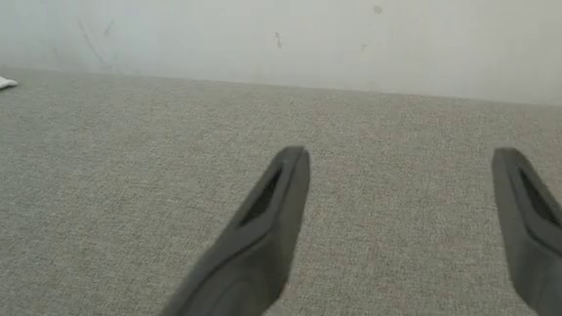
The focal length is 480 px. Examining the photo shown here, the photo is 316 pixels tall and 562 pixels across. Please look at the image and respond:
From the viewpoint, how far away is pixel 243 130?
0.437 meters

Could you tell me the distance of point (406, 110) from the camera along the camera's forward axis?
44.4 cm

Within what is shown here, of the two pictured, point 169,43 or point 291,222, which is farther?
point 169,43

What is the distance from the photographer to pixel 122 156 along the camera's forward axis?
0.414 metres

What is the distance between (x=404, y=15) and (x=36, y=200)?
1.269 feet

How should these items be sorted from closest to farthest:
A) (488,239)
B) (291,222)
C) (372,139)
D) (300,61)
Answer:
(291,222) < (488,239) < (372,139) < (300,61)

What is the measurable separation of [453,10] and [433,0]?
25mm

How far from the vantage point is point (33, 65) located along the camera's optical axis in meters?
0.778

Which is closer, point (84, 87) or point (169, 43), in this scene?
point (84, 87)

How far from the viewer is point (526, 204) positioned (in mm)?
86

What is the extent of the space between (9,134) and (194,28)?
0.849ft

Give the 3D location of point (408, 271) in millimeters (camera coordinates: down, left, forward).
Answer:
(67, -74, 279)

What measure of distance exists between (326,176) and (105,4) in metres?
0.444

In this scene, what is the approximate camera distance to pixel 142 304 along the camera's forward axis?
0.290 m

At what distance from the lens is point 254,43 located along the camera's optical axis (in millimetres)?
624

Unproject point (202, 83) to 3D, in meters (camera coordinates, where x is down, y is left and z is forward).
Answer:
(-0.079, 0.079, 0.536)

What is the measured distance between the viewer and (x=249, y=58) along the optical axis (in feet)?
2.097

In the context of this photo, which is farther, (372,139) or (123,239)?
(372,139)

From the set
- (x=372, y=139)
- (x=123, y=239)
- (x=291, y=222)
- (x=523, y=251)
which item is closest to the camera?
(x=523, y=251)

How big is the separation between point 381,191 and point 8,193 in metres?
0.257

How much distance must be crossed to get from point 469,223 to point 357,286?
90 mm

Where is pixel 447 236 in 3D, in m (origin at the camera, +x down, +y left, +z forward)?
(0.051, -0.105, 0.298)

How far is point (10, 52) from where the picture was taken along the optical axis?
776mm
